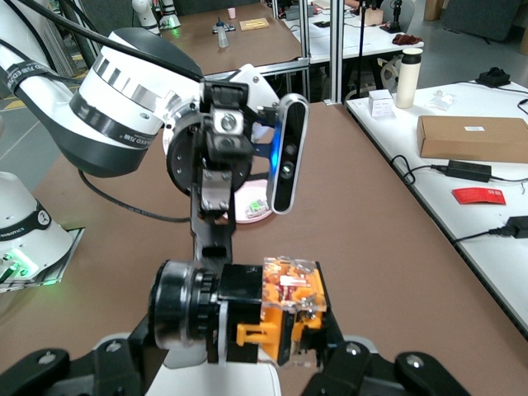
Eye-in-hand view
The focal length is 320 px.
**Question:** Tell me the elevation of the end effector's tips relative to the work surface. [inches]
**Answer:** 17.3 in

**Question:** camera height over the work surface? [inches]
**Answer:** 23.1 in

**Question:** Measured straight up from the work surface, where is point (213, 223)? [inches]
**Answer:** 15.1 in

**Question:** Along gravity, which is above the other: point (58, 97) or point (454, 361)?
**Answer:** point (58, 97)

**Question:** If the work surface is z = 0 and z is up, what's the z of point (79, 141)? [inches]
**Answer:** 18.3 in

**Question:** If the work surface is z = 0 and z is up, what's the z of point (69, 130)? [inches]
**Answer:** 18.6 in

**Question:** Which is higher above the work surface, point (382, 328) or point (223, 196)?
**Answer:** point (223, 196)

